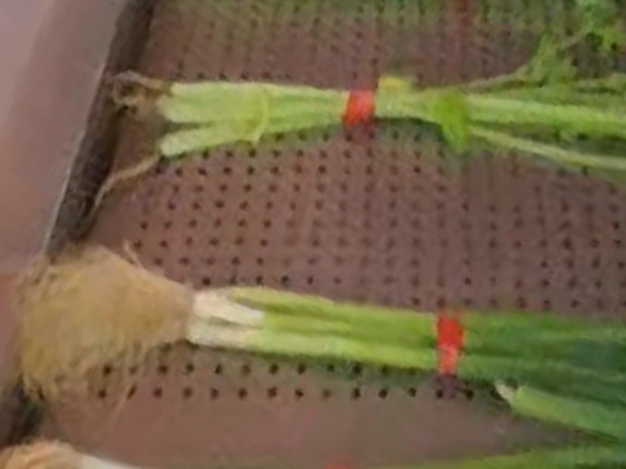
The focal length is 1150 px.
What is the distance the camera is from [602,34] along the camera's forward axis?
781 mm

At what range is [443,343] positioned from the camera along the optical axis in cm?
61.3

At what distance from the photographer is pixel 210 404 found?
25.43 inches

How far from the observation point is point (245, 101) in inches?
29.70

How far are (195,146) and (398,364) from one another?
21.6cm

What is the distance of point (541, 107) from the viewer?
73.1 cm

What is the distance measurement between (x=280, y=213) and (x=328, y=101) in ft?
0.280

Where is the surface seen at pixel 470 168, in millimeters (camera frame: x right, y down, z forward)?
(99, -41, 713)

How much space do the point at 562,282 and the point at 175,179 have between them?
9.95 inches

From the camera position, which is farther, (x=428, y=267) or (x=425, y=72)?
(x=425, y=72)

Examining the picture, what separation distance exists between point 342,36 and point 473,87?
5.11 inches

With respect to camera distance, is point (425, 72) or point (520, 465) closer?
point (520, 465)

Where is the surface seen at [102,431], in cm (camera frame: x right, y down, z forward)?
(-11.3, 10.7, 64.2)

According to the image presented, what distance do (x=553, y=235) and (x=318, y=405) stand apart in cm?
17.5

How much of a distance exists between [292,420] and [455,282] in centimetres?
12.5

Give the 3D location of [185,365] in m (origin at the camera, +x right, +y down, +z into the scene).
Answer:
(-0.069, 0.073, 0.651)

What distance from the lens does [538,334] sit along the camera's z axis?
24.21 inches

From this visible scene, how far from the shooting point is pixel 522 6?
0.834 m

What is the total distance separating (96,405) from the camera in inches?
25.47

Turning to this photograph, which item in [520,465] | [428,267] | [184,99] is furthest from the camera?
[184,99]

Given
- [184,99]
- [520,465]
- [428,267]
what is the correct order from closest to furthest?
[520,465] → [428,267] → [184,99]

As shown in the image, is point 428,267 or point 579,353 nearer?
point 579,353

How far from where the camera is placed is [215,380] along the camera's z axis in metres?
0.646
